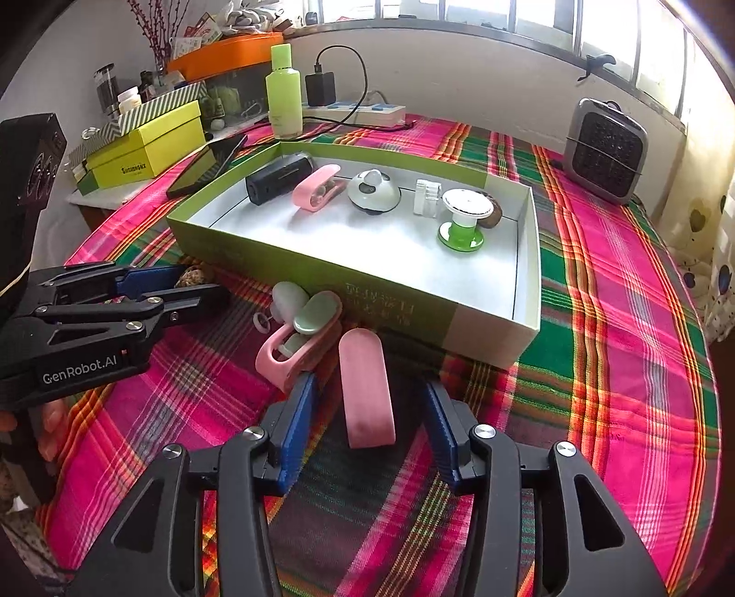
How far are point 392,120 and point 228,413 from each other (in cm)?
44.1

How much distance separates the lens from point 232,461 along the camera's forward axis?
6.1 centimetres

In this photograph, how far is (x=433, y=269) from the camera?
17.0 centimetres

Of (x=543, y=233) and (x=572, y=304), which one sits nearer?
(x=572, y=304)

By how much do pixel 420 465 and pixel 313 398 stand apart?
0.05 metres

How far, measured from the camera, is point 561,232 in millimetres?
203

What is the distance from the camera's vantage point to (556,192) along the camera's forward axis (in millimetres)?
257

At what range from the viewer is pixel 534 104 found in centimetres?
37.6

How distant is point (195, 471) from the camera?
5.9 centimetres

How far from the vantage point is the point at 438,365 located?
13.1 centimetres

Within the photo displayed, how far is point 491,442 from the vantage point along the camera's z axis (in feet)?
0.23

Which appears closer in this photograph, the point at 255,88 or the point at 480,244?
the point at 480,244

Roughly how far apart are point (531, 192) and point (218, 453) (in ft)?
0.78

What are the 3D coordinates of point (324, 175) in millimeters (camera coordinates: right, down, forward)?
(-33, -106, 207)

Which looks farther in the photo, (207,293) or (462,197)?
(462,197)

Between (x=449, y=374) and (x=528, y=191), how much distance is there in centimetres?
16.1

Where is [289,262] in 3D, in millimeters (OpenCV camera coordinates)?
(-38, -23, 136)
